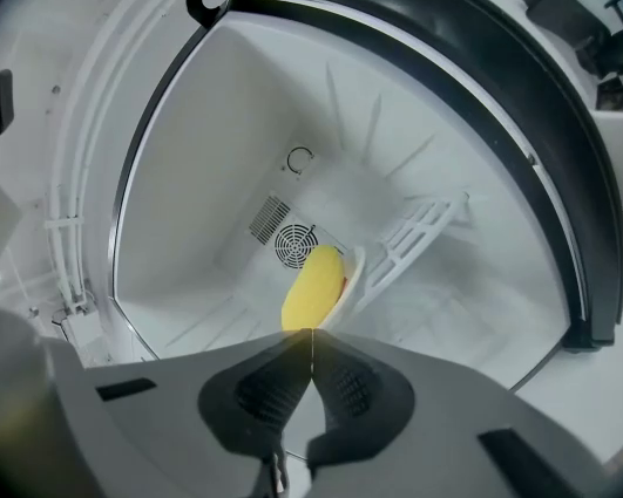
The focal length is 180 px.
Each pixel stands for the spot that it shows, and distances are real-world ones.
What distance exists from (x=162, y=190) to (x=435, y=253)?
39.4 cm

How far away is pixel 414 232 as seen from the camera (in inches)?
5.32

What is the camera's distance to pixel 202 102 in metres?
0.119

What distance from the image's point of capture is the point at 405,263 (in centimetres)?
11.7

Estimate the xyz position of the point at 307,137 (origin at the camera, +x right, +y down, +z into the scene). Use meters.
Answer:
(-0.007, -0.182, 0.259)

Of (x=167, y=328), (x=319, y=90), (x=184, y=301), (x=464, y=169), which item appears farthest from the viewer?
(x=184, y=301)

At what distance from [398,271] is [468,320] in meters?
0.184

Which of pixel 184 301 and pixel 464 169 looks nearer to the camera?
pixel 464 169

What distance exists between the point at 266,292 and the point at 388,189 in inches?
11.50

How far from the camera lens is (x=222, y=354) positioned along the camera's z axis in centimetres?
7.0

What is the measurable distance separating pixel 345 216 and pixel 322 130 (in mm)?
136

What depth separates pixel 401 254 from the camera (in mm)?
128

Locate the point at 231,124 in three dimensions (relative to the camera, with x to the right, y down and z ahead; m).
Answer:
(-0.091, -0.139, 0.165)

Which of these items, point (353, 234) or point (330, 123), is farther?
point (353, 234)

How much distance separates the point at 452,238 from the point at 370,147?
154 millimetres

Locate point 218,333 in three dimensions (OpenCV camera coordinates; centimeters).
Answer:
(-15.7, 14.4, 26.8)

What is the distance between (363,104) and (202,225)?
0.273 m

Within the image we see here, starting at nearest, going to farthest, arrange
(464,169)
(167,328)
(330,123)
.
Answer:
1. (464,169)
2. (330,123)
3. (167,328)

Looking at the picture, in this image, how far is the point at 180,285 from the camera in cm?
28.0

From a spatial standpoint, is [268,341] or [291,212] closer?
[268,341]

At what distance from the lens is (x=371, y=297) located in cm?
13.3

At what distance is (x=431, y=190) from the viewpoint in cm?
14.0

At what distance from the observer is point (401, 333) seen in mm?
285
